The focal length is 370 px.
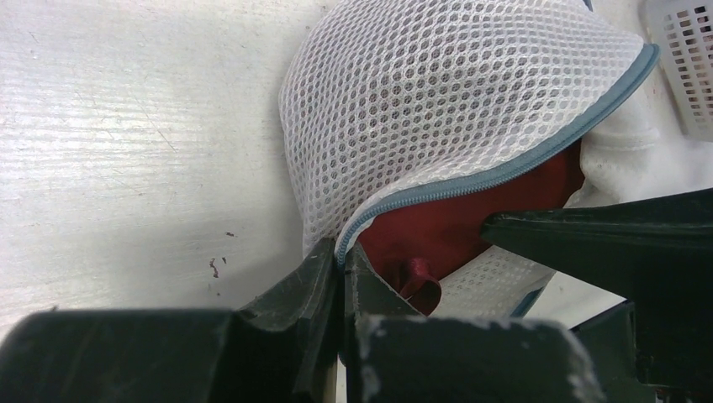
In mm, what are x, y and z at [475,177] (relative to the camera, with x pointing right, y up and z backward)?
(37, 9, -111)

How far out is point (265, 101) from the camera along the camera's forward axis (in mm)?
171

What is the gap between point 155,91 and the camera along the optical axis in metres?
0.147

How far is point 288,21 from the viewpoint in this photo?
0.177 meters

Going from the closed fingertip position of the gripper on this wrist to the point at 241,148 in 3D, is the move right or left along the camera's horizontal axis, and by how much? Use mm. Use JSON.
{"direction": "left", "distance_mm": 46}

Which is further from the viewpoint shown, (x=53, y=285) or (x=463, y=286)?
(x=463, y=286)

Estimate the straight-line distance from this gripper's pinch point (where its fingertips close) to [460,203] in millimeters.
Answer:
59

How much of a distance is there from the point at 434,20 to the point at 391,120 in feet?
0.117

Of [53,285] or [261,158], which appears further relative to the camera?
[261,158]

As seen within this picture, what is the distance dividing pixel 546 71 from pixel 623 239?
2.47 inches

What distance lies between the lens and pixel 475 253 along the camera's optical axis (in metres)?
0.173

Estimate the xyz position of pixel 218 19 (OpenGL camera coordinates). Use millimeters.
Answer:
(-60, 83, -160)

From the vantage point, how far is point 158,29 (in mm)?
147

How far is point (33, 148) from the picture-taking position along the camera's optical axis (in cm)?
12.7

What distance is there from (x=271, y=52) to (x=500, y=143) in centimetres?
11.7

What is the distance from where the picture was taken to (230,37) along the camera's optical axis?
0.162 m

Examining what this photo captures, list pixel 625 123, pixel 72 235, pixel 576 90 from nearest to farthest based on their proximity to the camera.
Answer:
1. pixel 576 90
2. pixel 72 235
3. pixel 625 123

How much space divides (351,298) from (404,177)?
0.051 m

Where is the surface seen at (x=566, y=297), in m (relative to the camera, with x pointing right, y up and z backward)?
(0.182, -0.079, -0.311)

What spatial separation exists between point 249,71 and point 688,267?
0.187 m

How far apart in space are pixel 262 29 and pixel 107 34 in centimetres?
6.3

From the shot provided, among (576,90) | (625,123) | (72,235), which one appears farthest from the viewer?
(625,123)

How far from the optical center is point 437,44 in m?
0.120

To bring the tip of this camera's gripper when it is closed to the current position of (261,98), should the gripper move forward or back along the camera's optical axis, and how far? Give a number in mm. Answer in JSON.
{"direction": "forward", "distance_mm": 21}

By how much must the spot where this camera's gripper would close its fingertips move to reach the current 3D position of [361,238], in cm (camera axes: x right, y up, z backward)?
(0.8, 0.3, -1.0)

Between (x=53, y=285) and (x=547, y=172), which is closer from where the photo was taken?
(x=53, y=285)

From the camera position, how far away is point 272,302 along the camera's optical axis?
0.083m
